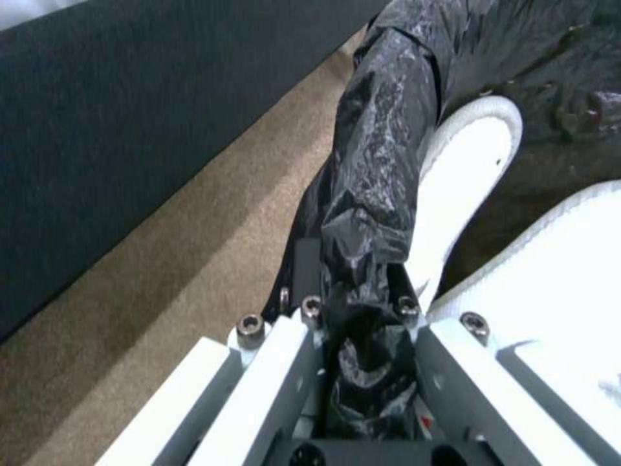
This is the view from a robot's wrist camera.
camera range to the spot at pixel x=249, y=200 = 0.556 metres.
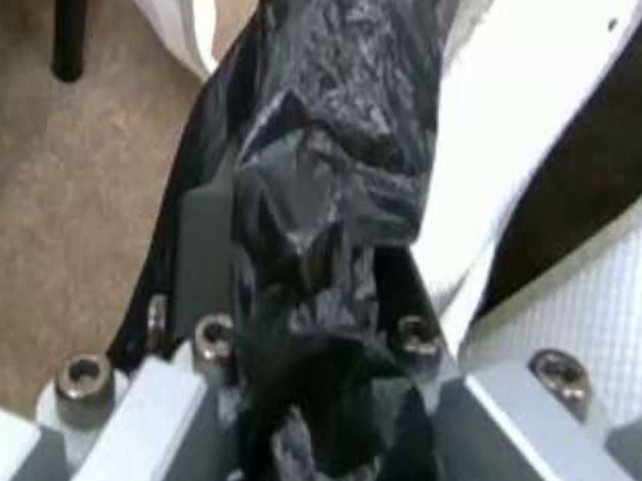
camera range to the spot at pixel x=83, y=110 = 0.509 metres.
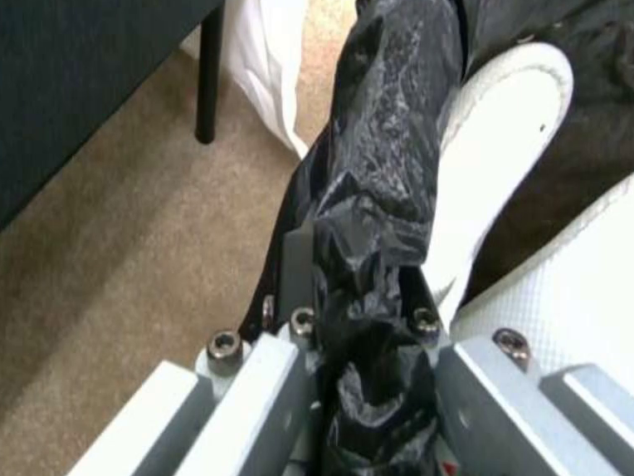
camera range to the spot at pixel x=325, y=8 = 0.707 metres.
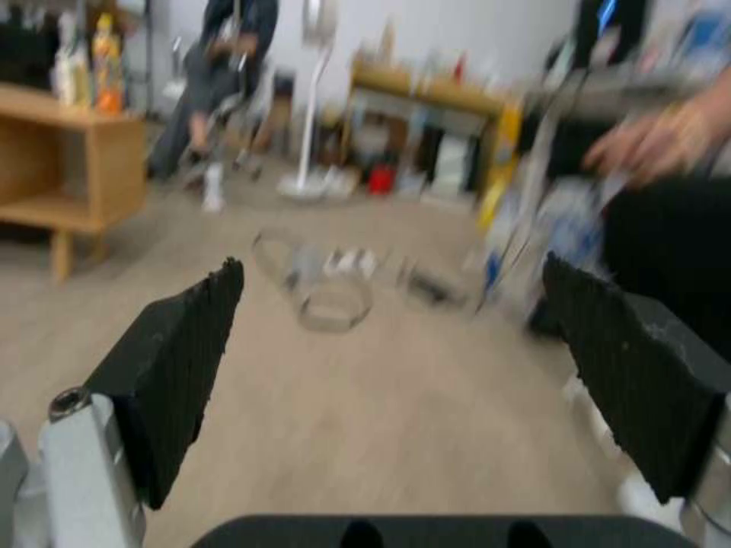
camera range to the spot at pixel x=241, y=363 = 0.968 metres.
